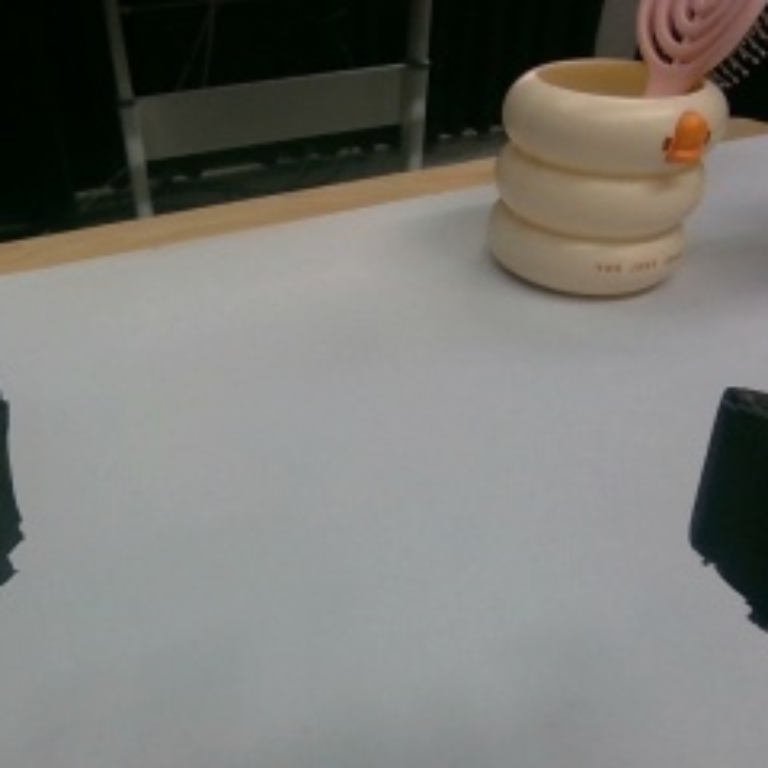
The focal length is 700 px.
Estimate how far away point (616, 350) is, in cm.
31.7
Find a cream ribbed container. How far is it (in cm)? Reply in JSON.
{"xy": [600, 155], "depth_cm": 31.2}
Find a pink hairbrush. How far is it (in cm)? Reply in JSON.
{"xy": [705, 40], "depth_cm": 31.1}
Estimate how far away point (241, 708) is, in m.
0.19
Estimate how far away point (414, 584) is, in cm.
21.7
